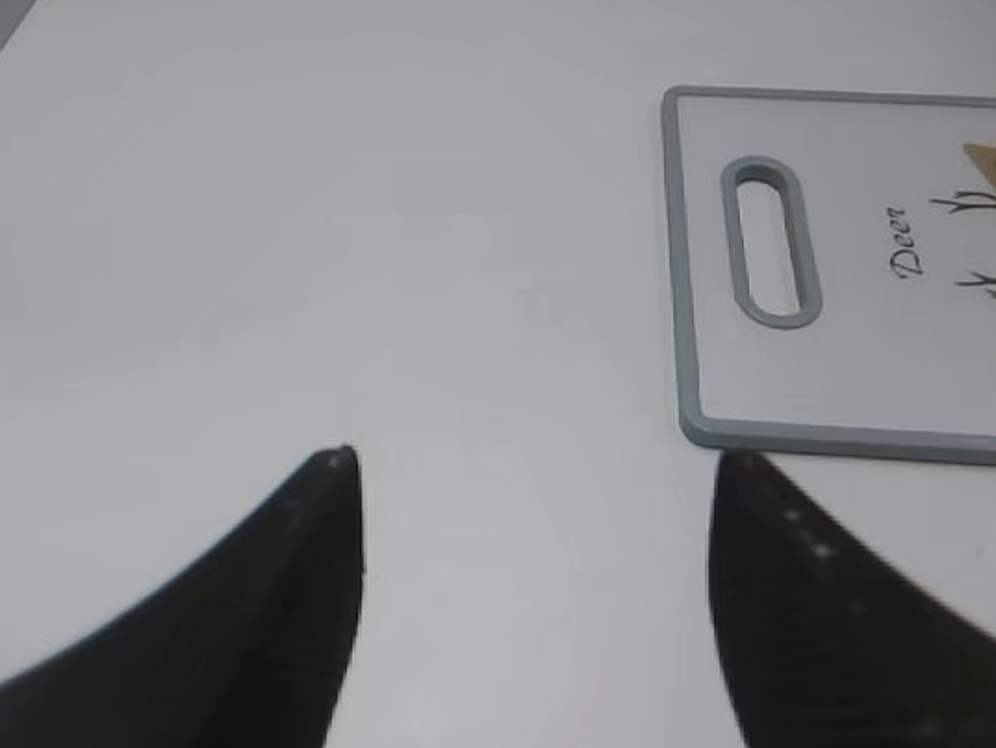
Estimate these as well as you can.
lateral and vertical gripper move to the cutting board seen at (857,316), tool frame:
0.151 m right; 0.095 m down
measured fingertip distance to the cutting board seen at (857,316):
0.332 m
